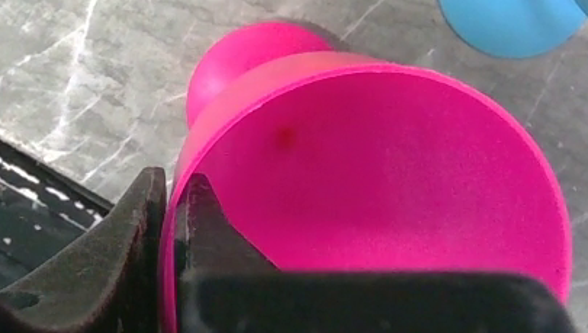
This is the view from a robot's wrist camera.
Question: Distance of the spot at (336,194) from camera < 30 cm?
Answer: Yes

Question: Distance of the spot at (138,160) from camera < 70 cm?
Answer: Yes

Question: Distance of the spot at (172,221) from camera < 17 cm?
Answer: Yes

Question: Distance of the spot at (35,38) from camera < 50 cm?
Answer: Yes

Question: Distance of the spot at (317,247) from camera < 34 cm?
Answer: Yes

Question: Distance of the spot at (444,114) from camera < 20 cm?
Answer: Yes

